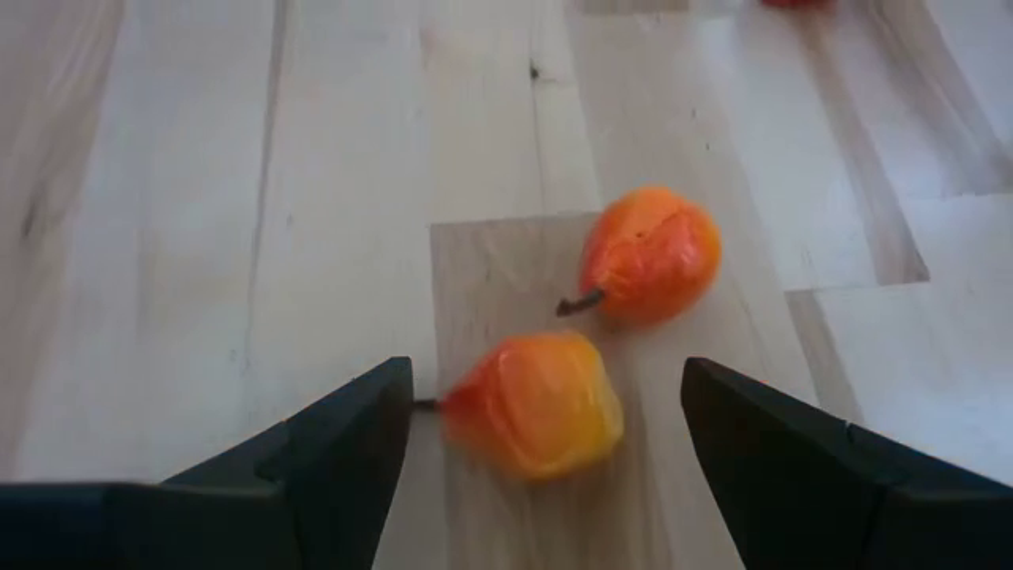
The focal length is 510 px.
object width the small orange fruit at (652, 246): 1 inch.
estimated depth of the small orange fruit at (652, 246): 4 inches.
